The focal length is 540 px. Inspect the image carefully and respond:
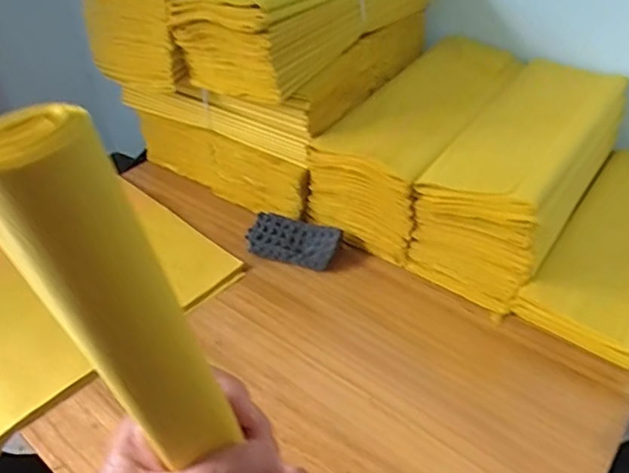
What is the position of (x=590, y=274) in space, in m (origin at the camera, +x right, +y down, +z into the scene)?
(0.273, 0.038, 0.531)

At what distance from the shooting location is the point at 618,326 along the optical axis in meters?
0.491

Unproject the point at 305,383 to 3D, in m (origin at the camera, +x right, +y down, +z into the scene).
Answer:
(-0.008, 0.137, 0.501)

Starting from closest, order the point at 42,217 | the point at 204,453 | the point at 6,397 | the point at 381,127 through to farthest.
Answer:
the point at 42,217 → the point at 204,453 → the point at 6,397 → the point at 381,127

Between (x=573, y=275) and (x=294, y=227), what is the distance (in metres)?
0.300

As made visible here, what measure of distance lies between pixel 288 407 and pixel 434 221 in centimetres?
23.0

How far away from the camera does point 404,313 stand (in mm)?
554

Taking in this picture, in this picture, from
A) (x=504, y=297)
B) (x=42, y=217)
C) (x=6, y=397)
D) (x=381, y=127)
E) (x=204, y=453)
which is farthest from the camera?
(x=381, y=127)

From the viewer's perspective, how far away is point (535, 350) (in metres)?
0.519

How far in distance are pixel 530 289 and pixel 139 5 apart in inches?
19.55

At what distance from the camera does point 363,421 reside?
471 mm

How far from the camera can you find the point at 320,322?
55.2 centimetres

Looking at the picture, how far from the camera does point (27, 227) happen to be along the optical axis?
0.532 ft

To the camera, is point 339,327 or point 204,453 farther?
point 339,327

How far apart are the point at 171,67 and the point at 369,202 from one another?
27.2 centimetres

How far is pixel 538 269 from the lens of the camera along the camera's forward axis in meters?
0.530

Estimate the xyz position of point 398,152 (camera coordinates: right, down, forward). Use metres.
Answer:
(0.088, -0.088, 0.560)

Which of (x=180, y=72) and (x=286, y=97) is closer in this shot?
(x=286, y=97)

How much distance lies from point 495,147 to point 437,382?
24.6 centimetres

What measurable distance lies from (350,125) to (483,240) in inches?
7.52

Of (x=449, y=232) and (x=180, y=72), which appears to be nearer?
(x=449, y=232)

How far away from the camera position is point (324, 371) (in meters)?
0.510

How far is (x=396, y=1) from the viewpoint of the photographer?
66.6cm
